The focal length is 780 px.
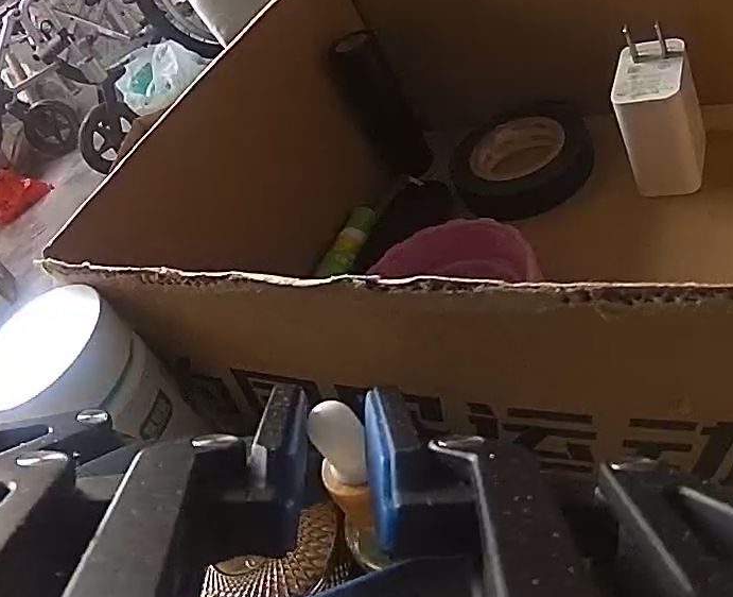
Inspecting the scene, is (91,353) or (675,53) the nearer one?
(91,353)

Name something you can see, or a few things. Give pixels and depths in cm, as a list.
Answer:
- white bulb (336, 425): 13.4 cm
- white charger plug (660, 133): 29.3 cm
- black tape roll (522, 159): 36.0 cm

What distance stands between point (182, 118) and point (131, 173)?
3.4cm

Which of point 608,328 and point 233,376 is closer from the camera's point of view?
point 608,328

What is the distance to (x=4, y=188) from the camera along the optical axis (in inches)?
75.38

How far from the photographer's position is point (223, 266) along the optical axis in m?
0.322

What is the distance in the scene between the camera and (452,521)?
0.091 m

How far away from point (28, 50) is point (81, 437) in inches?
73.46

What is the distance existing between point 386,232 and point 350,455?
24.3cm

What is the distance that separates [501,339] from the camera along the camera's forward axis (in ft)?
0.542

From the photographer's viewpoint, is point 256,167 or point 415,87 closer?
point 256,167

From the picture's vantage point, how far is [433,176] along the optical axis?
1.293ft

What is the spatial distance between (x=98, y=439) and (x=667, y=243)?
224 millimetres

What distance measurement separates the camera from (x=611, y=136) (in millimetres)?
356

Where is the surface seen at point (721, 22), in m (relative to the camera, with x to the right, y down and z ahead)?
(0.155, -0.115, 0.303)

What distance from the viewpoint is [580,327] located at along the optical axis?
0.493 ft

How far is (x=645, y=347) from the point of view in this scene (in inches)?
5.81

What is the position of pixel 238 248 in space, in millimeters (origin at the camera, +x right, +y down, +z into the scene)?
(-53, -21, 328)
